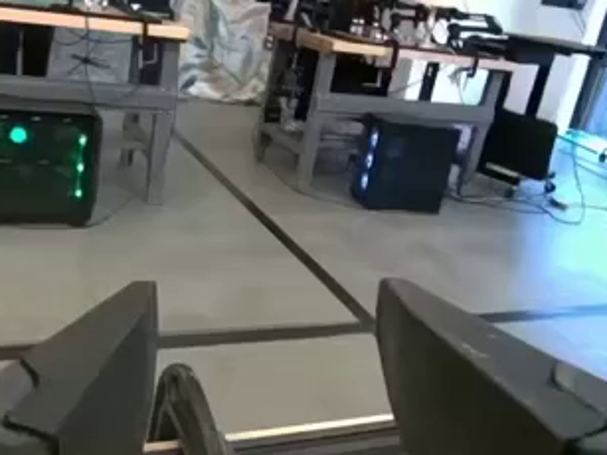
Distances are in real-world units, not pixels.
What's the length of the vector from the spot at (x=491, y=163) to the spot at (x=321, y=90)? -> 3.6 feet.
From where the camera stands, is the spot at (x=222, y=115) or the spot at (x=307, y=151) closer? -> The spot at (x=307, y=151).
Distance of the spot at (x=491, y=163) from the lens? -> 12.3 feet.
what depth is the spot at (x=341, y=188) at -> 12.1 feet.
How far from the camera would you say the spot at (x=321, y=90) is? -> 10.9 feet.
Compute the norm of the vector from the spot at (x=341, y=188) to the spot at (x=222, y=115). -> 5.5 feet.
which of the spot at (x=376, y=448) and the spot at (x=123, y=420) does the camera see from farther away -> The spot at (x=376, y=448).
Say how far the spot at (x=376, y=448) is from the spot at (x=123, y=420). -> 1.0 feet.
